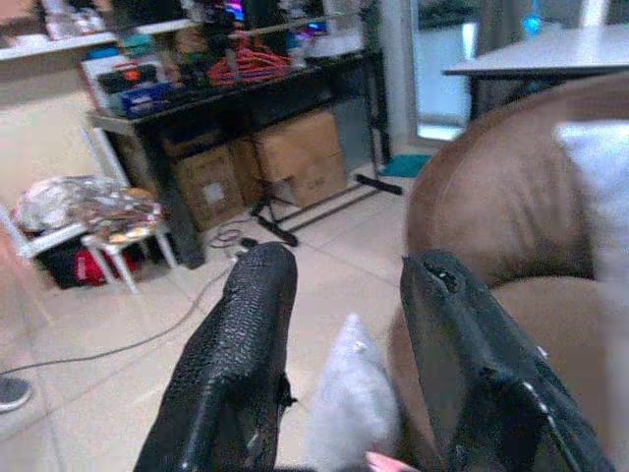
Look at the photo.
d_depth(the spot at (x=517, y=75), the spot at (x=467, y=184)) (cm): 22.7
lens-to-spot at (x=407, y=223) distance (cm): 79.4
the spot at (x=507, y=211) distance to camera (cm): 76.8
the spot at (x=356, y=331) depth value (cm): 77.3
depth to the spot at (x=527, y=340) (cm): 6.5
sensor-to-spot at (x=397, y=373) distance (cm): 70.3
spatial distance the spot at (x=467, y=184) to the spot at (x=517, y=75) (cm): 43.1
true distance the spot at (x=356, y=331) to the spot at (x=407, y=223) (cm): 23.6
